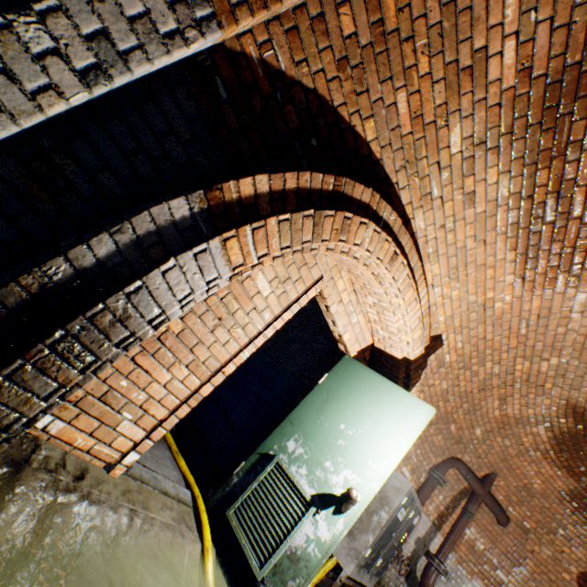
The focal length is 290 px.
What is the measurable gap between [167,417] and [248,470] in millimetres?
1142

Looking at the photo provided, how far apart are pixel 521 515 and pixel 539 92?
7338 mm

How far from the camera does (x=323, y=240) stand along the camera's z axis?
191cm

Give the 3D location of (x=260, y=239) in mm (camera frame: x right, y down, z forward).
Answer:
(-180, -297, 1625)

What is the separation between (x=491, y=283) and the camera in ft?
10.6

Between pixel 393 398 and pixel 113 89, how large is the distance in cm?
296

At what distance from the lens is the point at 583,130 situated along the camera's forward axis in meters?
2.20

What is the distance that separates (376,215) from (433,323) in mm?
1904

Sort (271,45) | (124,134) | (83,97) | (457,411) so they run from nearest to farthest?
(83,97), (124,134), (271,45), (457,411)

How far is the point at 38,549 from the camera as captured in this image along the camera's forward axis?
4.47 feet

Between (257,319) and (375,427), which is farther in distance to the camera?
(375,427)

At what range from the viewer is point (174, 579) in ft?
6.45

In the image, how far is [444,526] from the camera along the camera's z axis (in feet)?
18.3

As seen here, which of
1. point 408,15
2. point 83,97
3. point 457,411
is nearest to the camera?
point 83,97

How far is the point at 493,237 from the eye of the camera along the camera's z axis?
2.86 m

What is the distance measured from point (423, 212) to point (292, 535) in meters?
2.88

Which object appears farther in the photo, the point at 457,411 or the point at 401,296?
the point at 457,411

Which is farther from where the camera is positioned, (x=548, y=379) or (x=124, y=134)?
(x=548, y=379)

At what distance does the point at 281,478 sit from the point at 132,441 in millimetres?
1320

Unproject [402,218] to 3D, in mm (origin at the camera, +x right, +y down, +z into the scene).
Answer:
(965, -664, 2605)

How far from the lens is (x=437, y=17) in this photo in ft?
6.10

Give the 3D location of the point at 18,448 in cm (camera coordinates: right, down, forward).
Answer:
(-143, 80, 153)

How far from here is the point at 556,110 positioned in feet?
7.07
